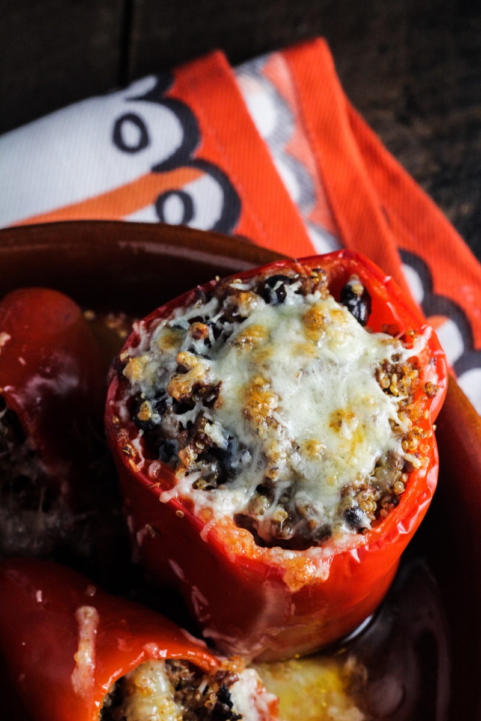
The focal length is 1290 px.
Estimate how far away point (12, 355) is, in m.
0.328
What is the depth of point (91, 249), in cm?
35.7
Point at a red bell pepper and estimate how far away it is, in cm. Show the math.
Position in the image: (232, 556)
Endpoints: (217, 645), (385, 276)
Size in pixels = sqrt((385 - 217)^2 + (645 - 276)^2) = 405 px
Real size: about 9.5 cm
Depth = focal length * real size / size in pixels = 1290 * 9.5 / 405 = 30.3 cm
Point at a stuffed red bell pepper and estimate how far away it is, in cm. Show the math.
Position in the image: (279, 447)
Endpoints: (247, 655), (308, 259)
Size in pixels = sqrt((308 - 247)^2 + (655 - 259)^2) = 401 px
Real size: about 9.2 cm
Depth = focal length * real size / size in pixels = 1290 * 9.2 / 401 = 29.6 cm
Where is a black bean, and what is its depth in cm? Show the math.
Position in the image: (356, 300)
Endpoints: (349, 279), (365, 324)
Size in pixels = sqrt((365 - 349)^2 + (324 - 279)^2) = 48 px
Real size: about 1.2 cm
Depth = focal length * real size / size in pixels = 1290 * 1.2 / 48 = 32.2 cm
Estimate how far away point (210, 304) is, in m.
0.310
